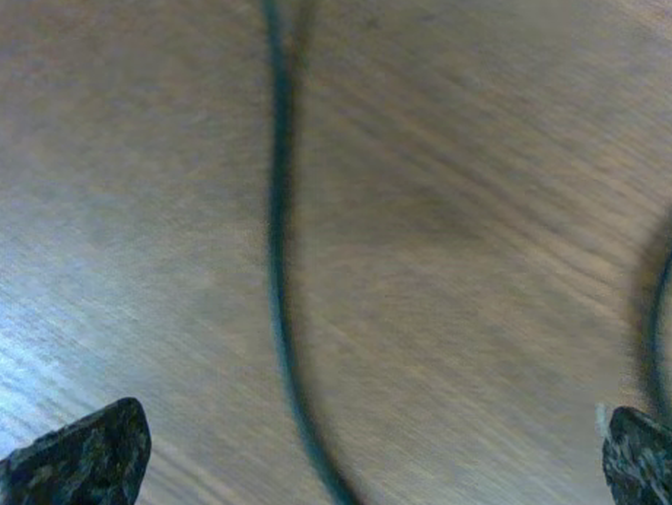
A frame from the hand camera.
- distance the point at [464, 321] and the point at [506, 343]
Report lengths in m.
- 0.017 m.
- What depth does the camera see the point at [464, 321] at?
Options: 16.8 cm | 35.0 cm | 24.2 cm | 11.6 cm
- 16.8 cm
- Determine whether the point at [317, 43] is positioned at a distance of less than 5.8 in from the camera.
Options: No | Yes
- No
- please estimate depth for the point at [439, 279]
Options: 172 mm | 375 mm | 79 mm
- 172 mm
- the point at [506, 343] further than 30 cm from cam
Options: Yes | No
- No
